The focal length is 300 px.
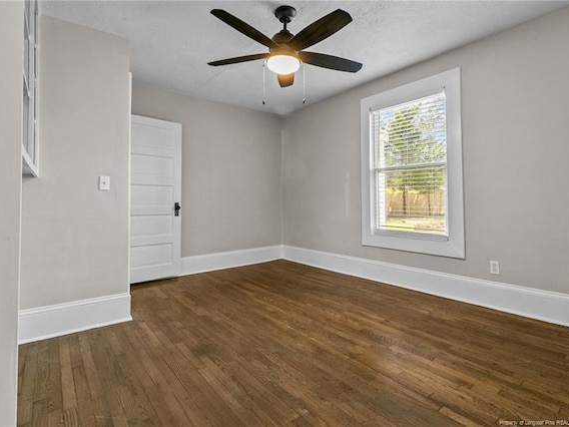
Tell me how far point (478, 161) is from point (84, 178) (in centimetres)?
380

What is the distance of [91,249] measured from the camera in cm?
267

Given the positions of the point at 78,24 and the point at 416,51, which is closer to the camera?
the point at 78,24

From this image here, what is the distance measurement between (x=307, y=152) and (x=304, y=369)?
3.83 meters

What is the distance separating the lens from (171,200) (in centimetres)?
432

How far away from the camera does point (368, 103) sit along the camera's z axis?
4.09m

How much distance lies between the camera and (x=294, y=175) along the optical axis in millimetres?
5421

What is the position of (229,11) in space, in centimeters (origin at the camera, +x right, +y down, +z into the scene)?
(-46, -171, 254)

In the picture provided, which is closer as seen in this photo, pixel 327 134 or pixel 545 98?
pixel 545 98

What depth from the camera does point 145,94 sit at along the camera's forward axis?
4.17 metres

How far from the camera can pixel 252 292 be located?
355 cm

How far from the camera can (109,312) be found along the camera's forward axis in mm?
2689

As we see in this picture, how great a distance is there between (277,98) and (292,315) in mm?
3344

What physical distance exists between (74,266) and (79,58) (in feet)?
5.96

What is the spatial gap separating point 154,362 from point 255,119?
423 cm

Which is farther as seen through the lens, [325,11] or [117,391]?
[325,11]

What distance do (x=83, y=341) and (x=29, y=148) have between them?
1492 millimetres

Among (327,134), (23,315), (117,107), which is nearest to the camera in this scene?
(23,315)

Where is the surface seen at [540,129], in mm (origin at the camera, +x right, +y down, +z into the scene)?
(2307, -754, 2678)

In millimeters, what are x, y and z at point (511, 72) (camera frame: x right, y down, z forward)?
(2176, -1349, 2851)

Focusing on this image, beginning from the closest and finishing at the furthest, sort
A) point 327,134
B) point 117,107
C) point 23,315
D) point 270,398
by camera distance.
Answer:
point 270,398 < point 23,315 < point 117,107 < point 327,134

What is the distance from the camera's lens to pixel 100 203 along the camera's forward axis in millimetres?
2727

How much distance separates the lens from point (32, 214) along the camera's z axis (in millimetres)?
2421
